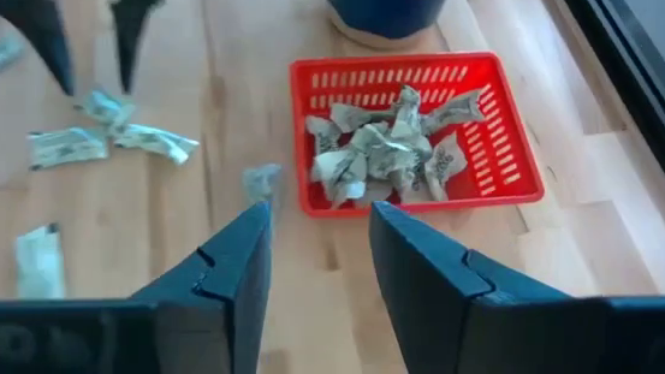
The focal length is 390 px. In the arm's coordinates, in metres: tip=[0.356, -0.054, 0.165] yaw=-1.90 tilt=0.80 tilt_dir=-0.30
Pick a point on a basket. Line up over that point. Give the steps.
Basket: pixel (512, 170)
Spot straight below the gripper: (313, 292)
Gap right in the picture ≈ 0.134 m
Gap up in the picture ≈ 0.073 m
Picture right, in the arm's axes = (cos(yaw), sin(yaw)) = (cos(-1.90), sin(-1.90)) = (-0.323, -0.946)
Picture up, in the arm's axes = (-sin(yaw), cos(yaw)) = (0.946, -0.323)
Move = gap right · picture right + gap up · picture up = 0.134 · (-0.323, -0.946) + 0.073 · (0.946, -0.323) = (0.026, -0.150) m
Goal = tip + move = (0.356, -0.054) + (0.026, -0.150) = (0.382, -0.204) m
Length of the move = √(0.026² + (-0.150)²) = 0.152 m
Lined up before moving (within 0.02 m)? 0.152 ≥ 0.02, so no
